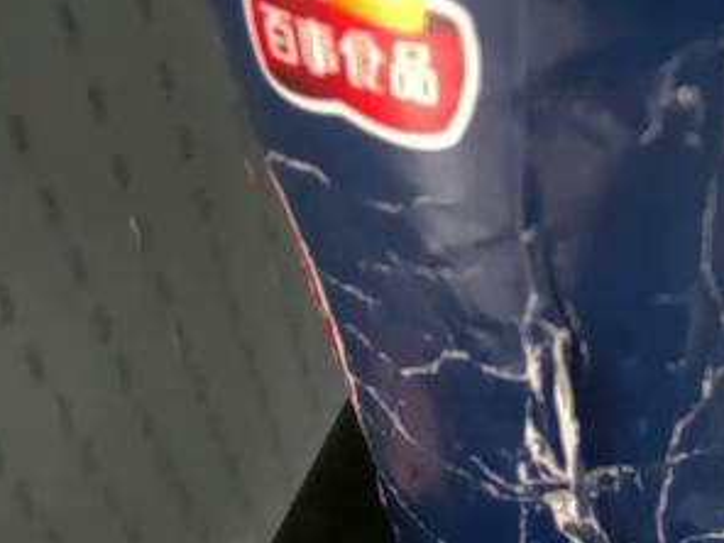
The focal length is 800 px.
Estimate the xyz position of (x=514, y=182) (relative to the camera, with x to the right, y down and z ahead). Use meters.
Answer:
(0.008, -0.005, 0.043)

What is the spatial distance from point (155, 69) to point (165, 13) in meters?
0.018

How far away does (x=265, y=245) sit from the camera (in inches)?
13.26

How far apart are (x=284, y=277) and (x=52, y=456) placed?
107 millimetres

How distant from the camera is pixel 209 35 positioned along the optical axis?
0.295 meters

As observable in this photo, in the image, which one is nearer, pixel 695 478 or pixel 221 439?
pixel 695 478

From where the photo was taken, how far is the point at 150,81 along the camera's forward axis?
0.283 meters

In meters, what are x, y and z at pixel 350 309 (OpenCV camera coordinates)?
(-0.001, 0.002, 0.053)

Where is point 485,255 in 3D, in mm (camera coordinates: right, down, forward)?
(7, -1, 45)

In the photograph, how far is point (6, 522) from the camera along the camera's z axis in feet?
0.979

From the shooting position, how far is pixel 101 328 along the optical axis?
0.299 m

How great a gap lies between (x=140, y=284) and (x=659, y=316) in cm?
27.5

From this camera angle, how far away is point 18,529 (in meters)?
0.302

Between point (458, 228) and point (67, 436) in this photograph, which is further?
point (67, 436)

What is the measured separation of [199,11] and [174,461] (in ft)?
0.555

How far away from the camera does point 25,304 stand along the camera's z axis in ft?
0.911

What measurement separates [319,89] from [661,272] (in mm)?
20

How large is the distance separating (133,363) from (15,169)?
82 mm

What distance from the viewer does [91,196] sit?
0.281 metres

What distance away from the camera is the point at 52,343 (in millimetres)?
288

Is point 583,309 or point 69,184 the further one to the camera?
point 69,184
